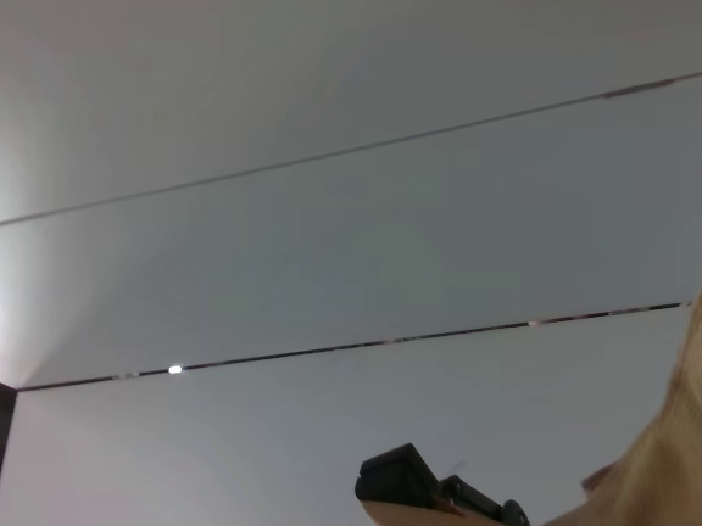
From the viewpoint of this photo, the pale panelled wall at (341,253) is 0.756 m away.
As far as I can tell, the spot at (453,101) is 0.542 m from the camera.
Seen from the camera, the spot at (50,454) lies at a depth of 1.104 m.
